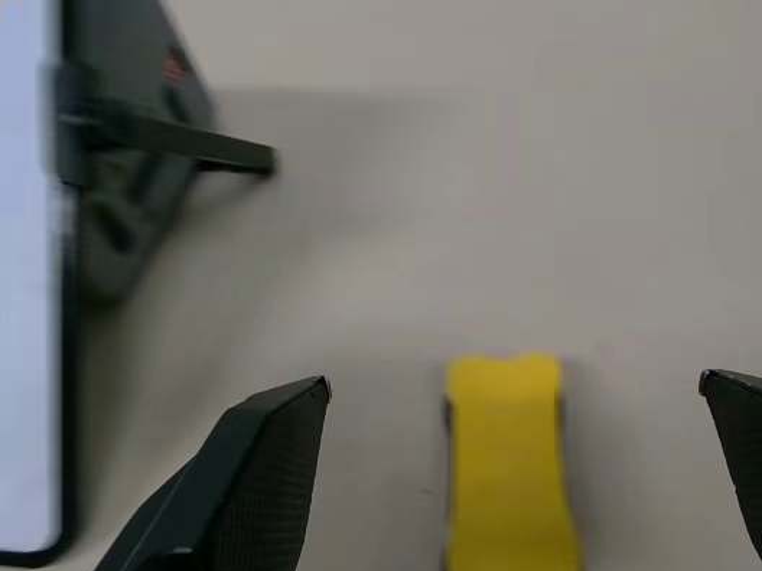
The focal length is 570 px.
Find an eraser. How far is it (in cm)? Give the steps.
Position in the image: (510, 475)
Endpoints: (450, 482), (566, 479)
Apparent size = sqrt((566 - 450)^2 + (482 - 479)^2) = 116 px
True size: about 3.0 cm
Distance = focal length * true size / apparent size = 570 * 3.0 / 116 = 14.7 cm
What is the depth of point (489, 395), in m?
0.162
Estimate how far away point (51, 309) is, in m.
0.145
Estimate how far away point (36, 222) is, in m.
0.144
